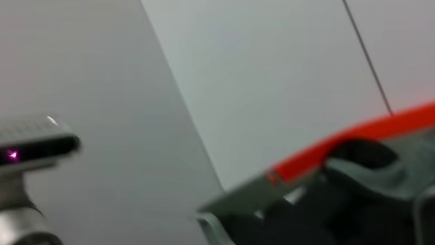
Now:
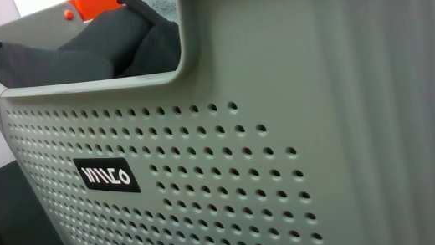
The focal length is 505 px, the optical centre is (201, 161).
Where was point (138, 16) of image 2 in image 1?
[341, 186]
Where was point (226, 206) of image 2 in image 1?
out of view
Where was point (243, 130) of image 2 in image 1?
out of view
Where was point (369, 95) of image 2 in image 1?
out of view
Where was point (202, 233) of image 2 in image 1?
out of view
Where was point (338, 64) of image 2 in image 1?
out of view
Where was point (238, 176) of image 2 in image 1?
out of view
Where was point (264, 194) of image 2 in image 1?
out of view
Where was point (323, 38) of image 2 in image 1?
out of view
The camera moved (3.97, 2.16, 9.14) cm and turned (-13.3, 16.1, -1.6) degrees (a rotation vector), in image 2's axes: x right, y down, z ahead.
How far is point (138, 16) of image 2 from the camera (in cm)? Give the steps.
Match in image 1: (341, 186)
Lens distortion: small
Corrected for the turn = (341, 186) rotated by (13.3, -16.1, 1.6) degrees = (197, 70)
Shift in x = 197 - 138 = 59 px
Pixels from centre = 197 - 201 = -4 px
Depth = (focal length * move right - pixels from centre * move ahead) / shift = (505 * 3.97 - (-4) * 9.14) / 59 = (2004.85 - (-36.56)) / 59 = 2041.41 / 59 = 34.6 cm
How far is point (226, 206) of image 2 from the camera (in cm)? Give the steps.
Match in image 1: out of view, so can't triangulate
Depth ~ 23.7 cm
